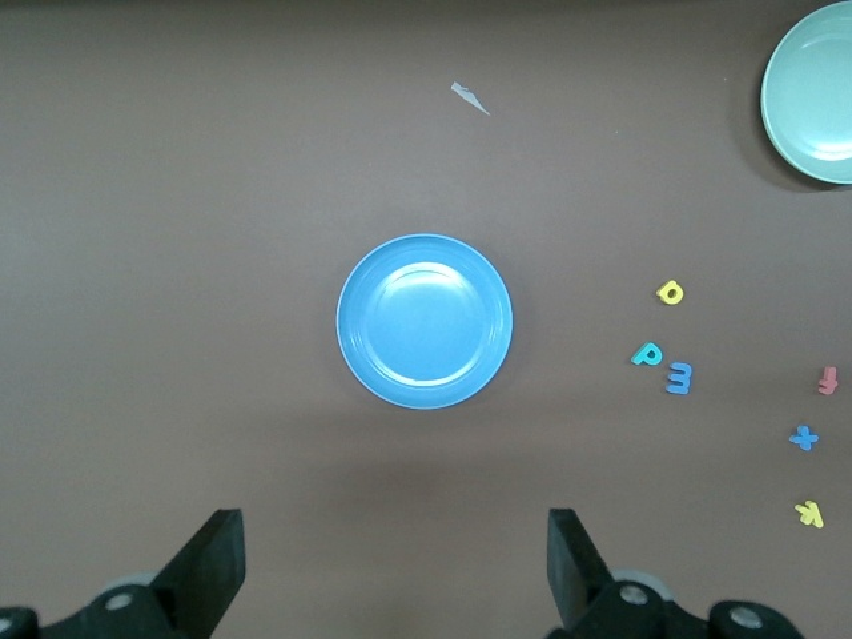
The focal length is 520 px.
How far away is the empty blue plate at (424, 322) from the hand's fingertips? No need to be exact.
437 millimetres
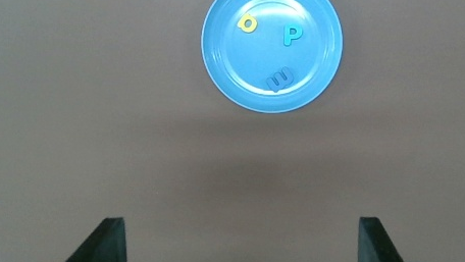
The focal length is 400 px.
How far away is the blue plate at (246, 73) from the hand's fingertips? No need to be exact.
415 millimetres
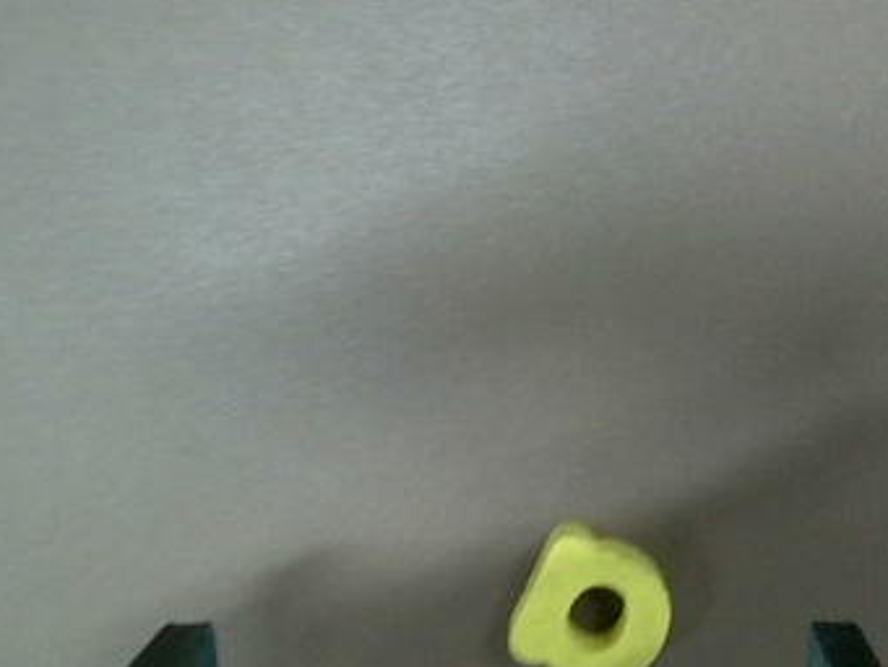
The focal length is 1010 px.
How far away is the yellow letter at (595, 608) from the hand's fingertips? No need to be exact.
20 millimetres
